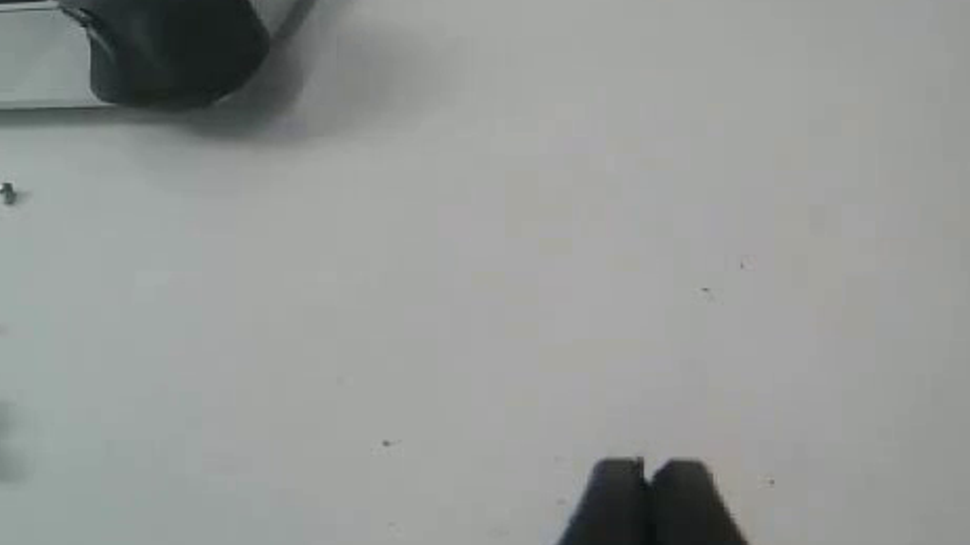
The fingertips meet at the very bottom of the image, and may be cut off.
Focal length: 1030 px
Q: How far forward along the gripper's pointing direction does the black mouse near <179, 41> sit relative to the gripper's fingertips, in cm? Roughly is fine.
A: 29
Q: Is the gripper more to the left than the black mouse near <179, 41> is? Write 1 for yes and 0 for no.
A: 0
